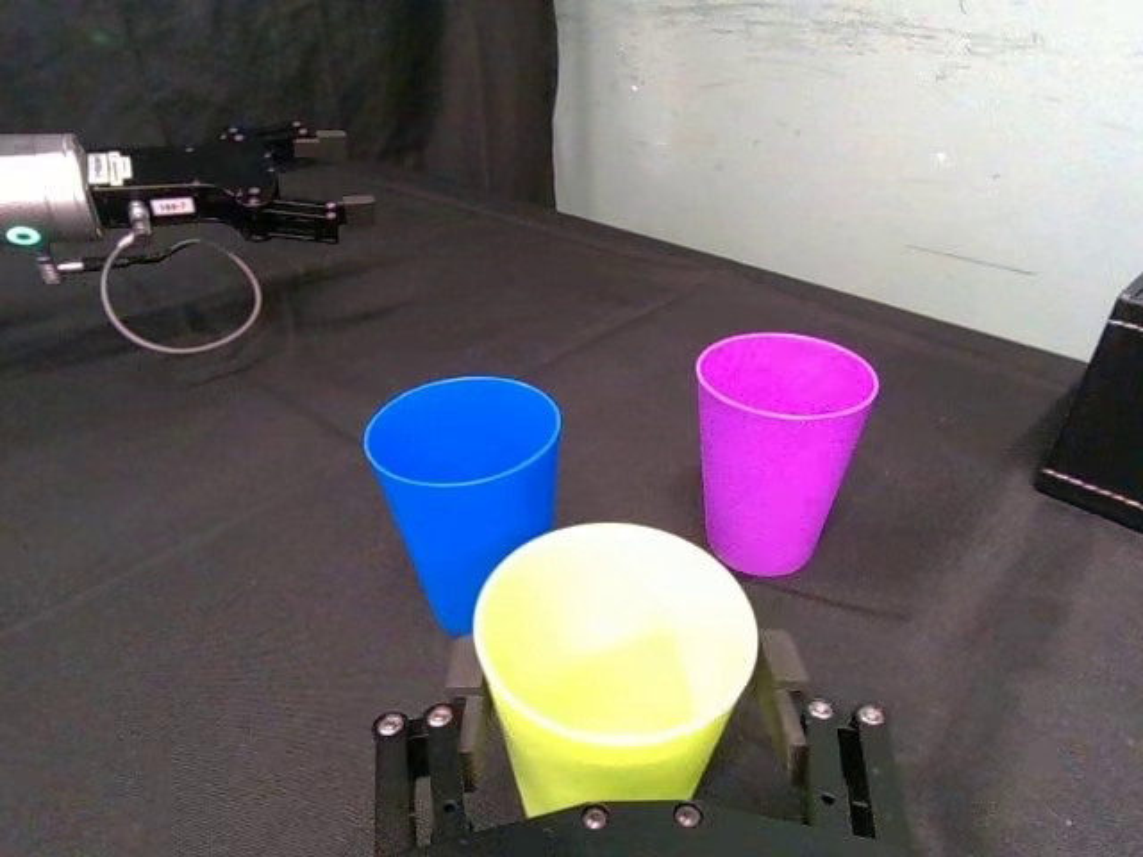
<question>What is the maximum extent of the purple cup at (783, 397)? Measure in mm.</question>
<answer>About 93 millimeters</answer>
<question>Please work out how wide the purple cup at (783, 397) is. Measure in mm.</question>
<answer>About 53 millimeters</answer>
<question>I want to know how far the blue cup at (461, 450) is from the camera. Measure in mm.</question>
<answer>About 268 millimeters</answer>
